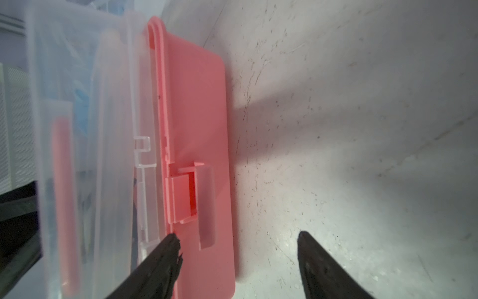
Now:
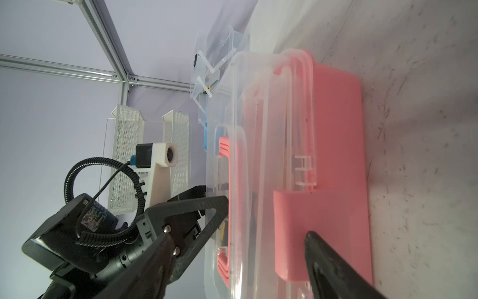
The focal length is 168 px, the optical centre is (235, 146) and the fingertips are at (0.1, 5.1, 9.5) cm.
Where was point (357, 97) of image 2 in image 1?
[221, 80]
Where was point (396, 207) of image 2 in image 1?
[252, 174]
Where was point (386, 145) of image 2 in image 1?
[248, 125]
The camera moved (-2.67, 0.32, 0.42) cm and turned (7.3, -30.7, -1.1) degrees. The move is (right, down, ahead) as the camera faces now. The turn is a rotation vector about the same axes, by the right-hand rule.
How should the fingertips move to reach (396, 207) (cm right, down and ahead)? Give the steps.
Same point in image 1: (252, 174)
Lens distortion: small
Corrected for the turn = (252, 174) rotated by (-7.3, 30.7, 1.1) degrees = (361, 208)
Disparity in x = 361 - 396 = -35 px
Pixels from centre = 361 - 235 = 126 px
Depth = (focal length * move right - pixels from centre * move ahead) / disparity = (168 * (-2.67) - 126 * 0.42) / (-35) = (-448.56 - 52.92) / (-35) = -501.48 / (-35) = 14.3 cm
Right of the camera: about 13.8 cm
Down from the camera: about 4.9 cm
Offset = (right, down, depth) - fingertips = (13.8, 4.9, 14.3) - (0.1, 5.1, 9.5) = (13.7, -0.2, 4.8) cm
Between the fingers? no
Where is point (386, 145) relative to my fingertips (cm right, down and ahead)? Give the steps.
Same point in image 1: (248, 125)
Lens distortion: small
Corrected for the turn = (248, 125) rotated by (-7.3, 30.7, 1.1) degrees = (353, 146)
Disparity in x = 353 - 386 = -33 px
Pixels from centre = 353 - 235 = 118 px
Depth = (focal length * move right - pixels from centre * move ahead) / disparity = (168 * (-2.67) - 118 * 0.42) / (-33) = (-448.56 - 49.56) / (-33) = -498.12 / (-33) = 15.1 cm
Right of the camera = (x - centre x) * depth / focal length = (386 - 235) * 15.1 / 168 = 13.6 cm
Down from the camera = (y - centre y) * depth / focal length = (145 - 146) * 15.1 / 168 = -0.1 cm
Offset = (right, down, depth) - fingertips = (13.6, -0.1, 15.1) - (0.1, 5.1, 9.5) = (13.5, -5.2, 5.6) cm
Between the fingers? no
